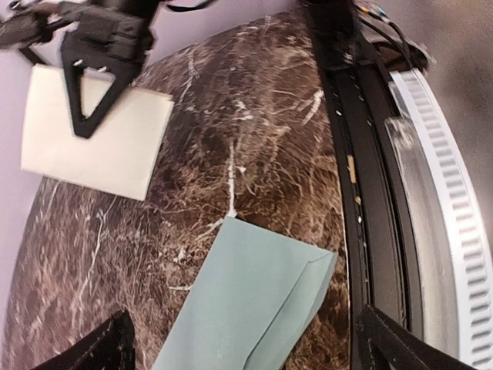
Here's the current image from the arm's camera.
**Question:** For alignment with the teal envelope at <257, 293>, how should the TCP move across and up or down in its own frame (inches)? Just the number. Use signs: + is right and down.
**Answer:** [0.5, 3.4]

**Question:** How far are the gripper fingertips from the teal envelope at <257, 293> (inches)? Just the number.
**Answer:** 5.2

